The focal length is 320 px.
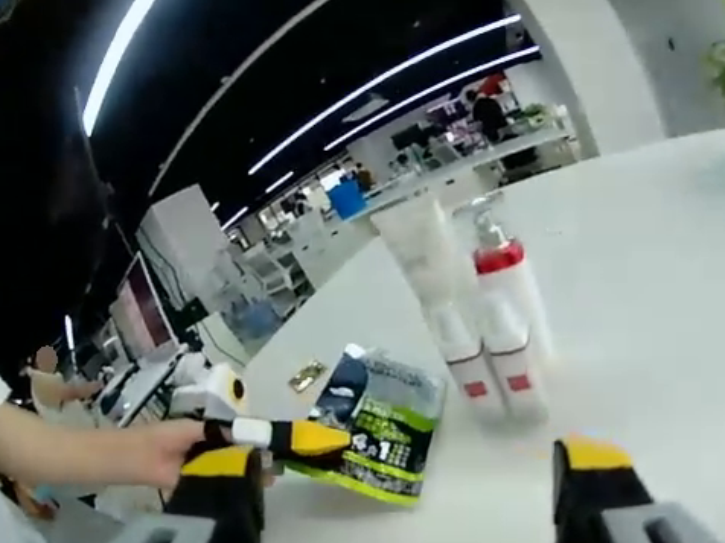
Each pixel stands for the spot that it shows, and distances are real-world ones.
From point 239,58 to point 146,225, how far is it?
3.005 m

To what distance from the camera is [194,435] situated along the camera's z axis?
0.753 ft

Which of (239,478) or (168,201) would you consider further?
(168,201)

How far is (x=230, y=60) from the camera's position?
2.365 m

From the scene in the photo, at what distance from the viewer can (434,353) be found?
14.59 inches

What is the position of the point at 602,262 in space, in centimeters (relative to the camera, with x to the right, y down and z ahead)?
(30.8, -2.0, 33.0)

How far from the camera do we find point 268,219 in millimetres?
5601

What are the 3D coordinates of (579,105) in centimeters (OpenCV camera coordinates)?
(159.7, -136.0, 180.5)

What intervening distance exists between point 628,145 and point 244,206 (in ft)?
18.944

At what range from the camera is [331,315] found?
71.2cm

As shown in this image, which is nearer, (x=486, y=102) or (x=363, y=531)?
(x=363, y=531)

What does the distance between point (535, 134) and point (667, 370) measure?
2997 millimetres

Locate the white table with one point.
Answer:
(713,277)

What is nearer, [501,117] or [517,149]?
[517,149]

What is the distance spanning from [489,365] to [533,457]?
80 millimetres

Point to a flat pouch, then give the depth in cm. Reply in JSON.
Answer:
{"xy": [386, 422], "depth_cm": 25.3}

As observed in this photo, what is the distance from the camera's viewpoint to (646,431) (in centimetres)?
13.0

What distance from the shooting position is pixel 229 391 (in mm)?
281

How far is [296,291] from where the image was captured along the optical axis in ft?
12.162
